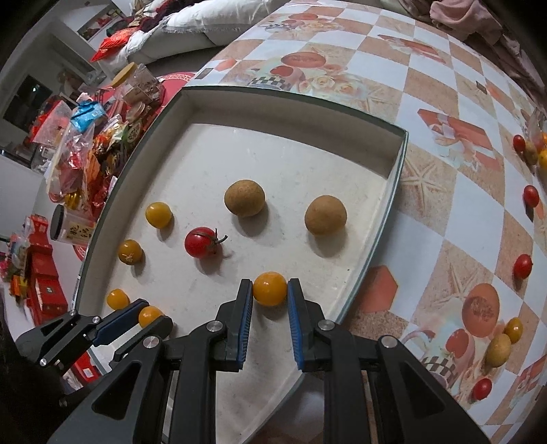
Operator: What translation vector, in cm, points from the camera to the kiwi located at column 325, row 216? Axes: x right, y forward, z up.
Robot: (3.2, 11.4, 0.9)
